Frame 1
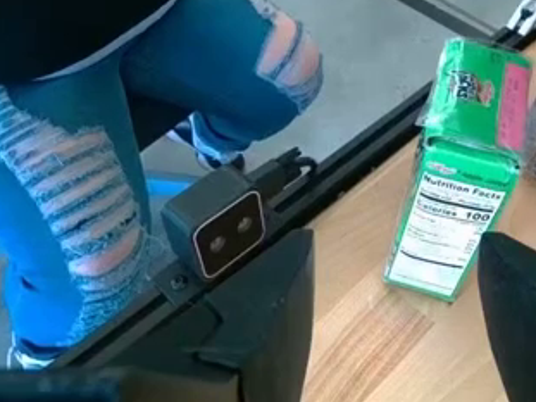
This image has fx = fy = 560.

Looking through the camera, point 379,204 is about 354 mm away.
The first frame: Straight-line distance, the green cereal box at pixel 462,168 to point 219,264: 146 mm.
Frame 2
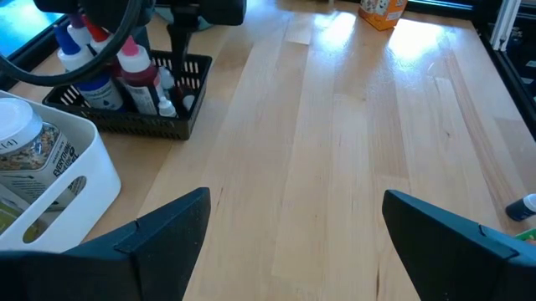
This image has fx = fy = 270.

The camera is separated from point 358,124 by 363 mm.
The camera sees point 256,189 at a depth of 295 mm.
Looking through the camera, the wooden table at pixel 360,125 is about 364 mm away.
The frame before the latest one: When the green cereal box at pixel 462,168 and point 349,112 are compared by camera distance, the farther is point 349,112.
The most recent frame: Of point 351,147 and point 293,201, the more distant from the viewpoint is point 351,147.
